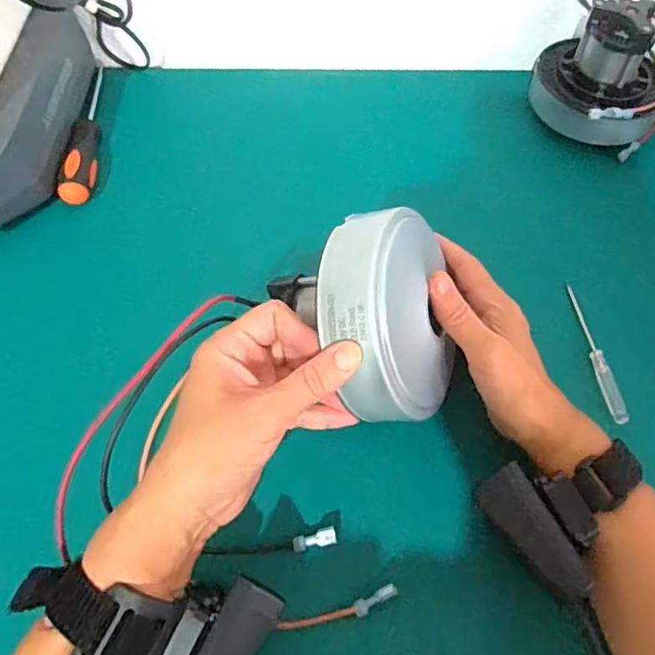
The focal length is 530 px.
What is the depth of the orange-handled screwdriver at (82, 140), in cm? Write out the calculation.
Edge pixels: (102, 69), (68, 205)
True span across the view ≈ 12.7 cm
Span in pixels = √((102 - 68)² + (205 - 69)²) = 140 px
Distance = focal length × true span / span in pixels = 530 × 12.7 / 140 = 48.1 cm
